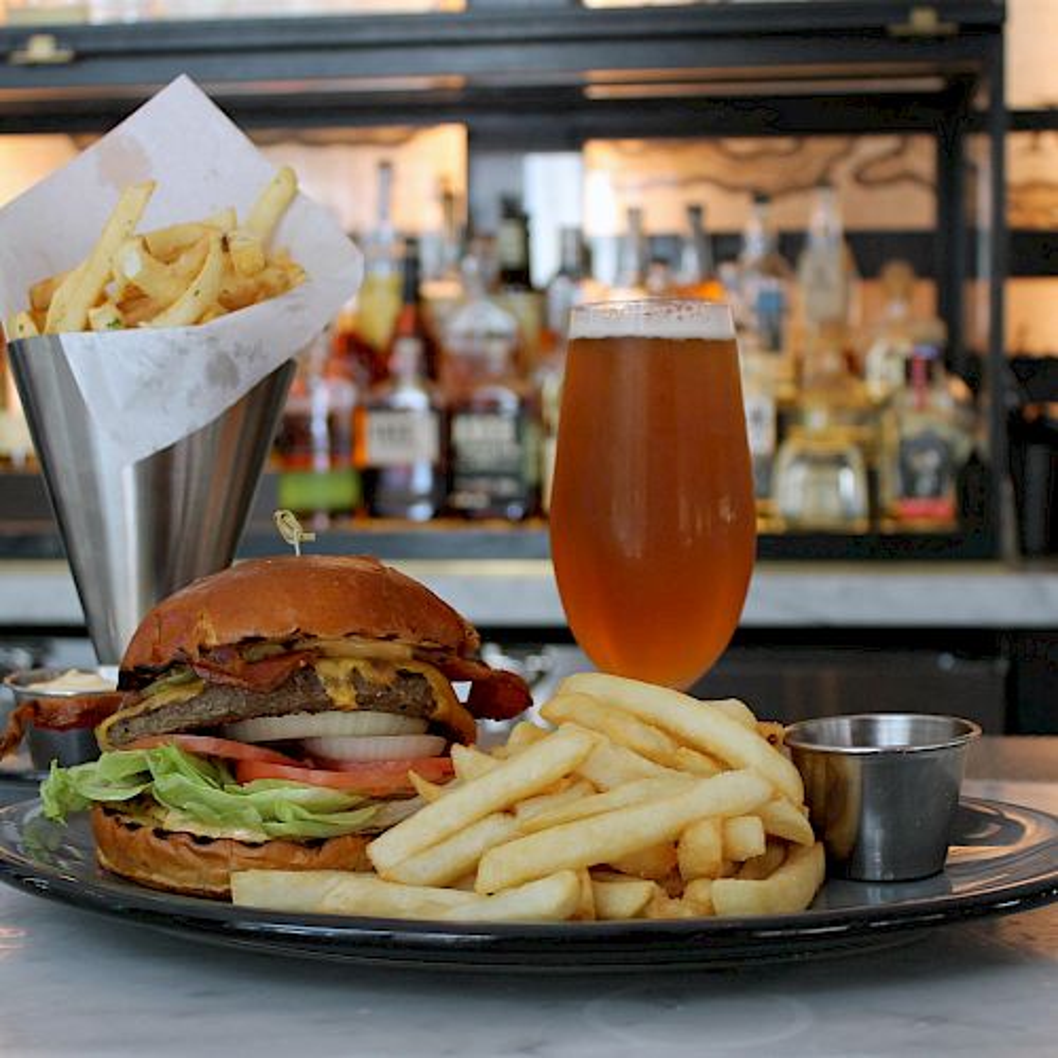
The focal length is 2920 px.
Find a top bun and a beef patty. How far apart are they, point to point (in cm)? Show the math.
Top bun: pixel (299, 610), depth ~ 94.5 cm
Beef patty: pixel (274, 703), depth ~ 94.1 cm
Offset across the image ~ 3.1 cm
Depth offset = 94.5 - 94.1 = 0.4 cm
Straight-line distance = sqrt(offset across the image**2 + depth offset**2) = sqrt(3.1**2 + 0.4**2) = 3.1 cm
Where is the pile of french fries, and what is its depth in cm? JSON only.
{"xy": [589, 822], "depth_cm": 84.9}
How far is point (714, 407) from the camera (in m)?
1.156
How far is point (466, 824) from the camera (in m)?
0.870
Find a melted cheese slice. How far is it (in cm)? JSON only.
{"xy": [333, 690], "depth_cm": 94.3}
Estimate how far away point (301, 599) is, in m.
0.949
